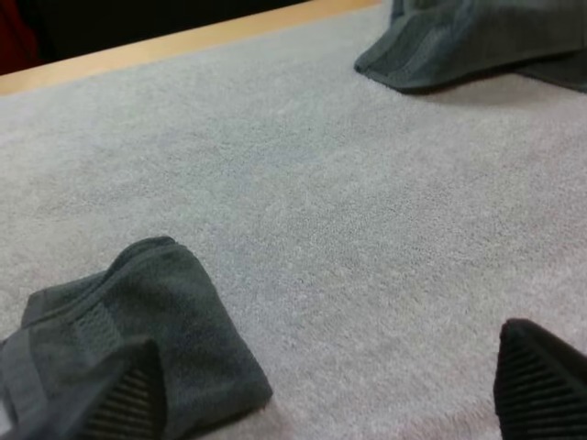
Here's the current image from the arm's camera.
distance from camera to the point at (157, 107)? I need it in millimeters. 583 millimeters
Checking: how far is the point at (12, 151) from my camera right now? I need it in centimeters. 55 centimeters
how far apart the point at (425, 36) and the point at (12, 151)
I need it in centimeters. 43 centimeters
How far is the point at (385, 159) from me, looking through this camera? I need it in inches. 19 inches
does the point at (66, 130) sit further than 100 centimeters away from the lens no
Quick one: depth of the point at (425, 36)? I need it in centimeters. 58 centimeters
